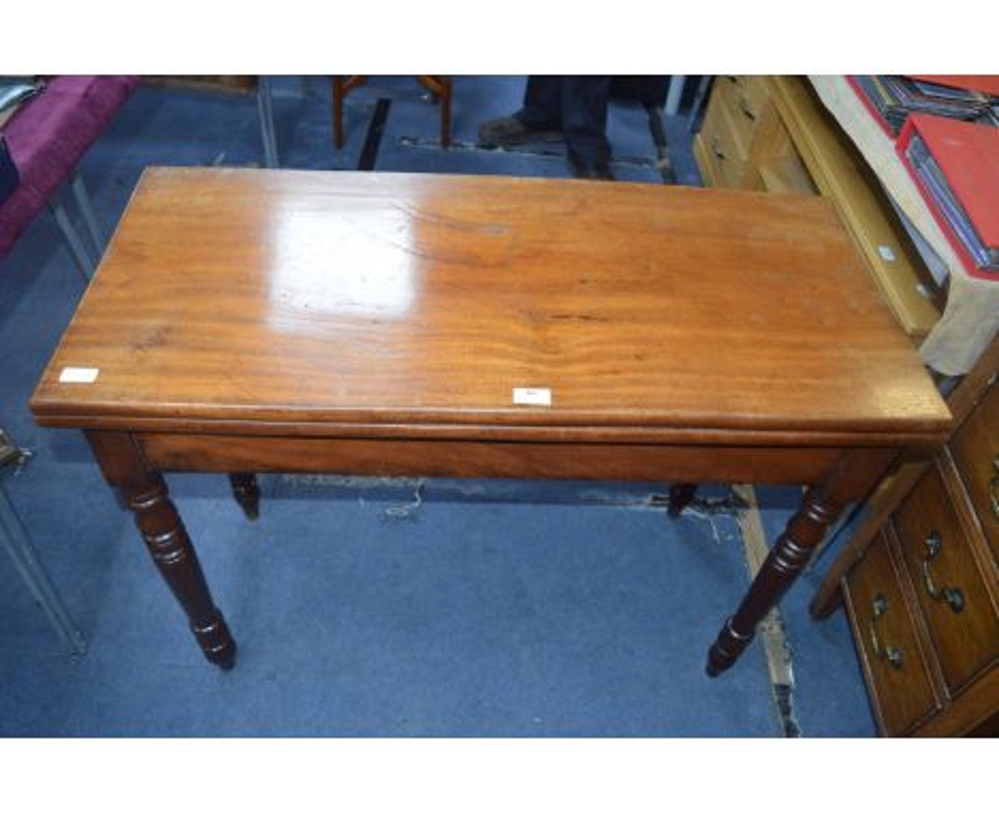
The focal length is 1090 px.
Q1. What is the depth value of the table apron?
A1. 1.22 m

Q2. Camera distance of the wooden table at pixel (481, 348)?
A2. 1.20 m

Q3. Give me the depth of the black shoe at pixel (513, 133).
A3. 2.76 m

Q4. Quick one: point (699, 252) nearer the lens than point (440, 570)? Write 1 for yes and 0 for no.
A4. 1

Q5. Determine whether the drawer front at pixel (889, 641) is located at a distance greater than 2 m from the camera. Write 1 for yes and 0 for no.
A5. 0

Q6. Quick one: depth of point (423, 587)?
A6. 1.71 m

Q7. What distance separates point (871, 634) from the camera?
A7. 1.56 m

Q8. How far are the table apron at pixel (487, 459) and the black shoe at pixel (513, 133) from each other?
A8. 1.71 m

